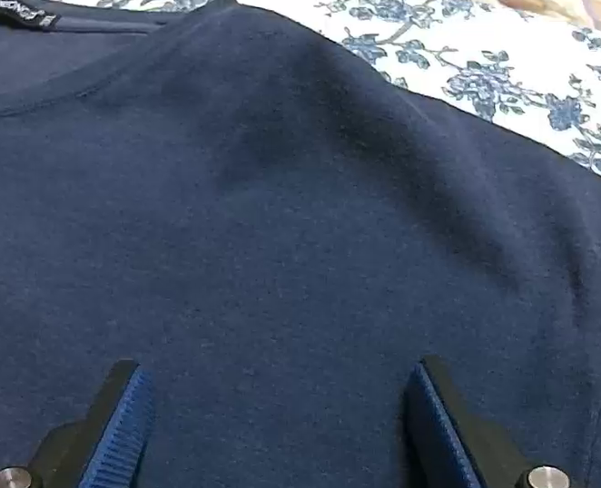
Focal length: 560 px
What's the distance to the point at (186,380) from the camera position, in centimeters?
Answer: approx. 12.6 centimeters
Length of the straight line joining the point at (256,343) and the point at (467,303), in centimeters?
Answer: approx. 5.3 centimeters
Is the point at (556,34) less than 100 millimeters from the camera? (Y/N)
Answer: N
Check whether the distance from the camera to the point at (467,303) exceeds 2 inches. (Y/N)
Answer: Y
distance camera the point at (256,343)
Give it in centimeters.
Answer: approx. 13.1 centimeters
